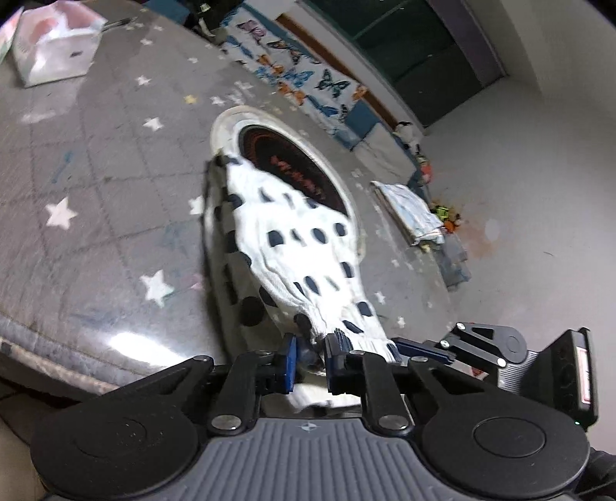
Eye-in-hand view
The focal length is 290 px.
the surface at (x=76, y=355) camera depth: 4.9 inches
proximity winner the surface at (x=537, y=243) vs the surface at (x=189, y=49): The surface at (x=189, y=49)
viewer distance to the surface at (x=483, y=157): 85.7 inches
